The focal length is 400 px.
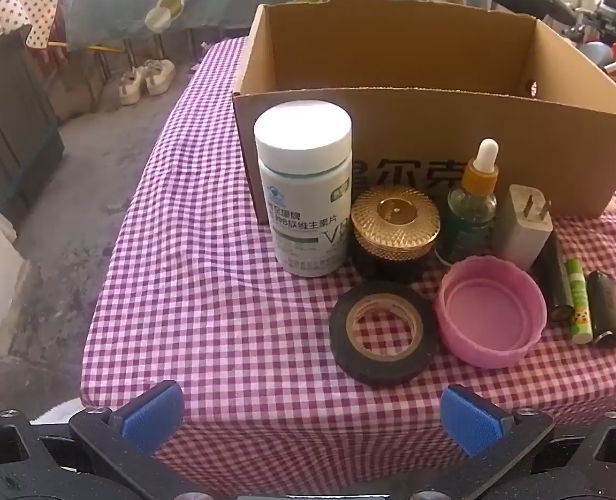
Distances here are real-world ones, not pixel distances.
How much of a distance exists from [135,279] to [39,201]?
1074 millimetres

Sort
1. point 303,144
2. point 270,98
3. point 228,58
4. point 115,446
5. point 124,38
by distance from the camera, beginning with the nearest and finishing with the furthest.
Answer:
point 115,446
point 303,144
point 270,98
point 228,58
point 124,38

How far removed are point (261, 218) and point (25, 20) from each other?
1080 mm

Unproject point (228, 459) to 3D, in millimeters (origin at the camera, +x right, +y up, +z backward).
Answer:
(-53, -136, -233)

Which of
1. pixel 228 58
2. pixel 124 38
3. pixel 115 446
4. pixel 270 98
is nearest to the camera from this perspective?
pixel 115 446

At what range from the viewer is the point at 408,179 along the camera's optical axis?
26.0cm

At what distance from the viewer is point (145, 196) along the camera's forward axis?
1.055 feet

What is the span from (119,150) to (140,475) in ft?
4.29

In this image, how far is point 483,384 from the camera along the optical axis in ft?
0.67

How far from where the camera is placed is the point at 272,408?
0.670 feet

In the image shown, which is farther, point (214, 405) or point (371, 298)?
point (371, 298)

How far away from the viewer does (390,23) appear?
0.35 meters

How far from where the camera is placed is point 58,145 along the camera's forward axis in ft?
3.71

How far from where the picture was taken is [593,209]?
276 mm

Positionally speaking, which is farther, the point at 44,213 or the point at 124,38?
the point at 124,38

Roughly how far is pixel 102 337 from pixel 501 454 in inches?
9.65

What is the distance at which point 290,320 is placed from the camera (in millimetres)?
238

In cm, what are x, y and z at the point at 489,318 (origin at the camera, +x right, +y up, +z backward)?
(11.2, -4.1, -22.7)

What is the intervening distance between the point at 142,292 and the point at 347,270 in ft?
0.46

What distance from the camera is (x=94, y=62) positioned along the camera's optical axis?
1441 millimetres

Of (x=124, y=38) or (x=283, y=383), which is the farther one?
(x=124, y=38)

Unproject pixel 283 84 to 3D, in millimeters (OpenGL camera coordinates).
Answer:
(-26, 180, -408)

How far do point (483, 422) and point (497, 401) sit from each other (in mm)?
119
